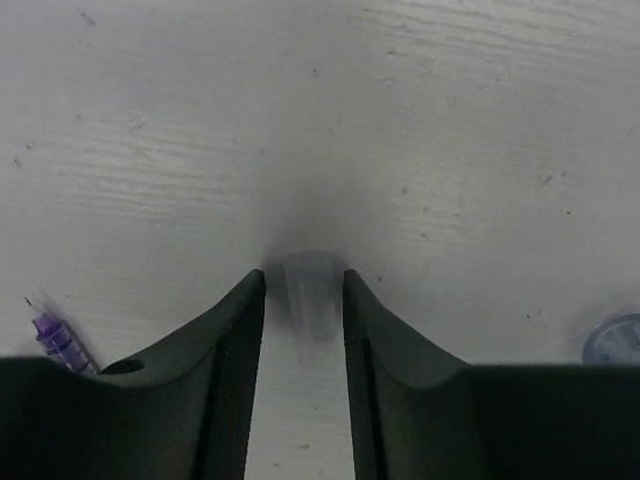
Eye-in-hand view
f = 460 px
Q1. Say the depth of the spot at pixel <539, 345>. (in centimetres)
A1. From the viewpoint of this photo, the spot at pixel <539, 345> is 16.2 cm away.

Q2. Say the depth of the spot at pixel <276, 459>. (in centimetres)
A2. From the viewpoint of this photo, the spot at pixel <276, 459> is 18.4 cm away.

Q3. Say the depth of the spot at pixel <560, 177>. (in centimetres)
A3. From the viewpoint of this photo, the spot at pixel <560, 177> is 13.8 cm away.

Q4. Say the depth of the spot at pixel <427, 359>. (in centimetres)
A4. From the viewpoint of this photo, the spot at pixel <427, 359> is 7.7 cm away.

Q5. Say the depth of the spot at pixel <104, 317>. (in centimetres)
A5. From the viewpoint of this photo, the spot at pixel <104, 317> is 16.0 cm away.

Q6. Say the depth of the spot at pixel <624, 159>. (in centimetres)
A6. From the viewpoint of this photo, the spot at pixel <624, 159> is 13.6 cm away.

